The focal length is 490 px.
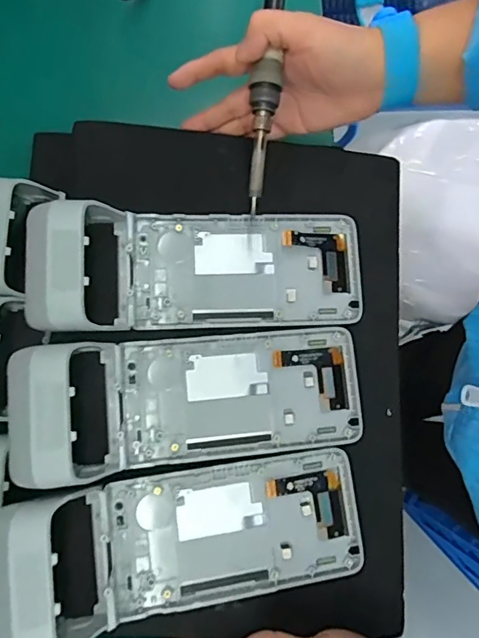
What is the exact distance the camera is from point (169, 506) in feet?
1.041

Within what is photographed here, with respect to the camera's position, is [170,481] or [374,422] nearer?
[170,481]

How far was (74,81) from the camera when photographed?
42.6cm

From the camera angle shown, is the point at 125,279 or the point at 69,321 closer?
the point at 69,321

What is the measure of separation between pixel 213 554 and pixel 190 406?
9.3 centimetres

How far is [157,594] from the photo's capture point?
313mm

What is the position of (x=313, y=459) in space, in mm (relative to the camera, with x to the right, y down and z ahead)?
(50, 94, 337)

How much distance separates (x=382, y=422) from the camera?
0.357 m

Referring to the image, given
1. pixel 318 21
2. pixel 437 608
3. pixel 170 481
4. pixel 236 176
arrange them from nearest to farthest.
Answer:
pixel 318 21 < pixel 170 481 < pixel 236 176 < pixel 437 608

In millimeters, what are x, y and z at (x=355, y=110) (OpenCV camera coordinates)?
(77, -138, 317)

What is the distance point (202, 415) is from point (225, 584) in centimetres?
10.4

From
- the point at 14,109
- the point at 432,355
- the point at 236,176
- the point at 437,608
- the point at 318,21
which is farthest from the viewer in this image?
the point at 437,608

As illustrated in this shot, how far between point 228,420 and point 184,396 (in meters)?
0.033

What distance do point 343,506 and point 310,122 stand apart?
267 millimetres

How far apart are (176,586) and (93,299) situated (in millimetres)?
190

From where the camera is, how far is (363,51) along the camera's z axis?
0.286m

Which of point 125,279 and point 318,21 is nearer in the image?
point 318,21

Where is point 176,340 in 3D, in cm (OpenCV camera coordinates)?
(-4.2, 1.4, 33.0)

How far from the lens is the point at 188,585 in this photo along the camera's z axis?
31.5 centimetres

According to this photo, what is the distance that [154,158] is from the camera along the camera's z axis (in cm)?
34.2

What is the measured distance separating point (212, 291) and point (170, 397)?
7.7 centimetres

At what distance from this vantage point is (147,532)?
0.315 m

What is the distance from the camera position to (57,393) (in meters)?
0.278
